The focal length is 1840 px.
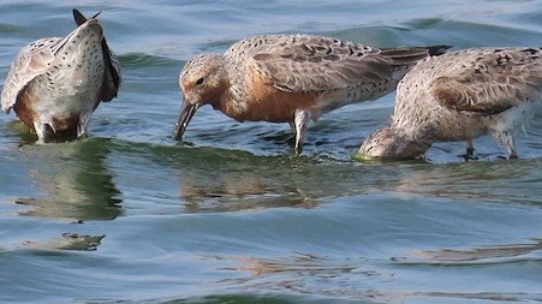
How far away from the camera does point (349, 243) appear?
10856 mm

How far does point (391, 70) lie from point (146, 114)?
1.99 m

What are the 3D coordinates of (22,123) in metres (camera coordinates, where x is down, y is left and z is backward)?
(-0.22, 1.91, -14.18)

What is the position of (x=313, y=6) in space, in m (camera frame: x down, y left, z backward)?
(-1.44, -0.42, -18.18)

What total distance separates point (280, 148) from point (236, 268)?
3.62 metres

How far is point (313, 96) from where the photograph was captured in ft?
45.6

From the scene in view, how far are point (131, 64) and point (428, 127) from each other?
11.7 ft

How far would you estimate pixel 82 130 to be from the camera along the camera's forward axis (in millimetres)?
13807

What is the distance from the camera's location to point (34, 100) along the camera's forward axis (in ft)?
44.9

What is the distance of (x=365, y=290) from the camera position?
9654 millimetres

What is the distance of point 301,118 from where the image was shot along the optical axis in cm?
1386

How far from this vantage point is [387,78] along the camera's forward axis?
46.1 feet

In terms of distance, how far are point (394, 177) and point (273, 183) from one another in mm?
840

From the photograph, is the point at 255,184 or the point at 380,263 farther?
the point at 255,184

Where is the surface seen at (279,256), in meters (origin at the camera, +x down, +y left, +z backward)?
(0.60, -0.05, -10.60)

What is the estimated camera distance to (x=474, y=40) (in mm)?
17069

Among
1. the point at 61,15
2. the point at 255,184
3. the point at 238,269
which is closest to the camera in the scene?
the point at 238,269

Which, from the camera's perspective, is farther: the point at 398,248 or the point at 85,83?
the point at 85,83

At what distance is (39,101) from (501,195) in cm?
371

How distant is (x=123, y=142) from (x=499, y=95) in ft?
9.02

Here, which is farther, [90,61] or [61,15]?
[61,15]

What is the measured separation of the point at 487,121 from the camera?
13401 millimetres

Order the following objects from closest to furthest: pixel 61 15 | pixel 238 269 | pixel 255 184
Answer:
pixel 238 269, pixel 255 184, pixel 61 15
